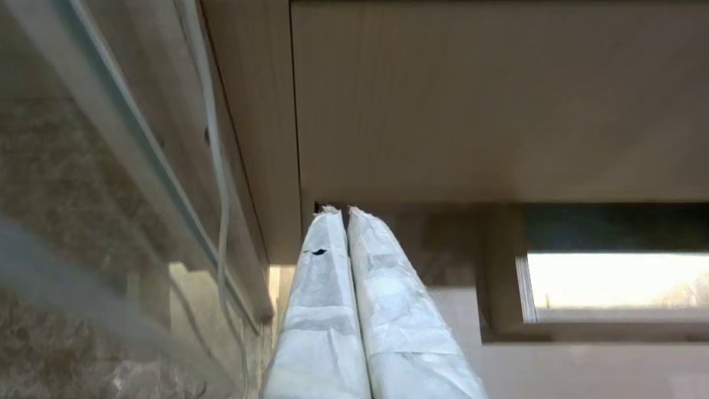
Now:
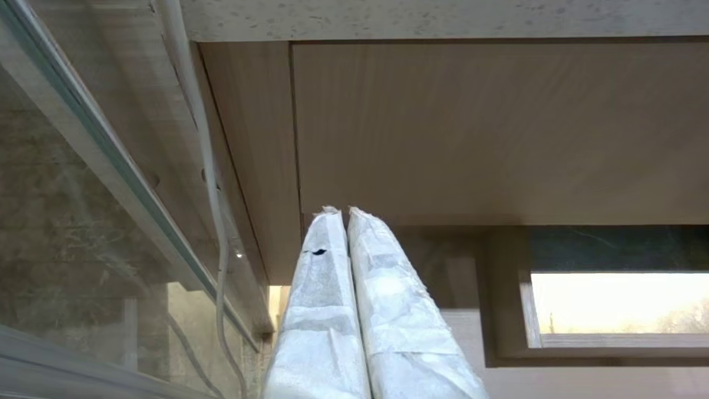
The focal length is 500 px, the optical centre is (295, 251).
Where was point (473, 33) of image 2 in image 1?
out of view
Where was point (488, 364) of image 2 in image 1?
[484, 340]
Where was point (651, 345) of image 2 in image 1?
[644, 319]
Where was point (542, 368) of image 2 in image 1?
[537, 345]
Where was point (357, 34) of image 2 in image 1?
out of view
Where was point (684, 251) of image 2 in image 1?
[678, 231]
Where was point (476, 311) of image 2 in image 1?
[472, 288]
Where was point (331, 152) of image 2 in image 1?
[329, 120]
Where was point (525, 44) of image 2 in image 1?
[517, 5]
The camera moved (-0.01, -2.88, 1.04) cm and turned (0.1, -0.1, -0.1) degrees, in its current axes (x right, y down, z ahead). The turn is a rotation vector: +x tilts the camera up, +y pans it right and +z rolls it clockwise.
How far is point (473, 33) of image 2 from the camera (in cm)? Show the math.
Match in image 1: out of view, so can't triangulate
Depth by eye ≈ 26.0 cm
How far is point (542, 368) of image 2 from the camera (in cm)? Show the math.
Match in image 1: (537, 345)
Lens distortion: small
Without the rotation = (537, 345) rotated by (-0.1, 0.1, 0.1) degrees = (538, 346)
Shift in y = 346 - 368 = -22 px
Pixels from centre = 346 - 251 = 95 px
Depth = (focal length · move down - pixels from centre · move ahead) / shift = (500 · (-2.88) - 95 · 1.04) / (-22) = (-1440 - 98.8) / (-22) = -1538.8 / (-22) = 69.9 cm
